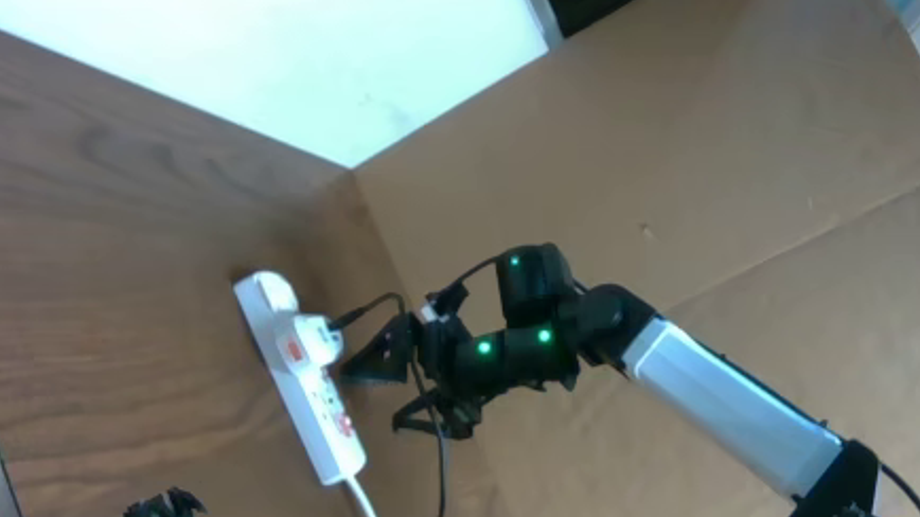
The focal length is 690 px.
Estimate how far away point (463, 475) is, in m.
0.94
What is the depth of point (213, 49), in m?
0.66
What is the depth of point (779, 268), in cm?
92.3
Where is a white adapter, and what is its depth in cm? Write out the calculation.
Position in the image: (299, 344)
Edge pixels: (267, 272), (358, 468)
Size in pixels = √((358 − 267)² + (468 − 272)²) = 216 px
Actual size ≈ 20.2 cm
Depth = focal length × actual size ÷ size in pixels = 690 × 20.2 ÷ 216 = 64.5 cm
